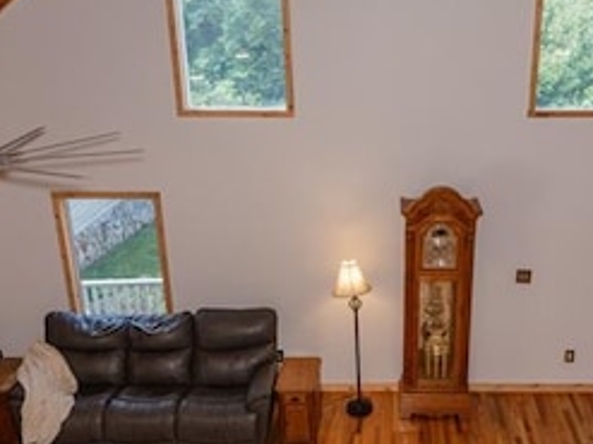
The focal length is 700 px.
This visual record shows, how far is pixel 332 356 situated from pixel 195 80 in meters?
2.74

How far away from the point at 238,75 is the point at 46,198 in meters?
2.04

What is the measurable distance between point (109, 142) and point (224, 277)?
1.50m

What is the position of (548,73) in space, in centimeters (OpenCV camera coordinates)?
(210, -123, 555)

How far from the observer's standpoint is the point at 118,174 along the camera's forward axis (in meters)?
6.27

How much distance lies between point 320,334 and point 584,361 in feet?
8.19

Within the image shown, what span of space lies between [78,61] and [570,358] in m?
5.02

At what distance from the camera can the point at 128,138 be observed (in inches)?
243

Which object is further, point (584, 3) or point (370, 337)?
point (370, 337)

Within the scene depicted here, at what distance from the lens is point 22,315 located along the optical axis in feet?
22.7

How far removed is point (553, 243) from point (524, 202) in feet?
1.53

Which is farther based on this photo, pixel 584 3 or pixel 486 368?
pixel 486 368

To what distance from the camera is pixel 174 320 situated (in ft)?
20.5

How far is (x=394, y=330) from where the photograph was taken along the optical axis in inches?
250

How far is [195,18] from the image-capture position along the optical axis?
5.89 metres

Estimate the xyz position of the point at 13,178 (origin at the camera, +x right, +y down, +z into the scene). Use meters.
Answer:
(-2.38, -0.37, 6.48)

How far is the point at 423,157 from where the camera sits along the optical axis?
5846 mm

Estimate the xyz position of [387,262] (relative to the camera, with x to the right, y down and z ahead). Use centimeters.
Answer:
(84, 37, 617)

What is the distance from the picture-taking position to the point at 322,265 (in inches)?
247

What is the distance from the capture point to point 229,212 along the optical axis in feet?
20.5
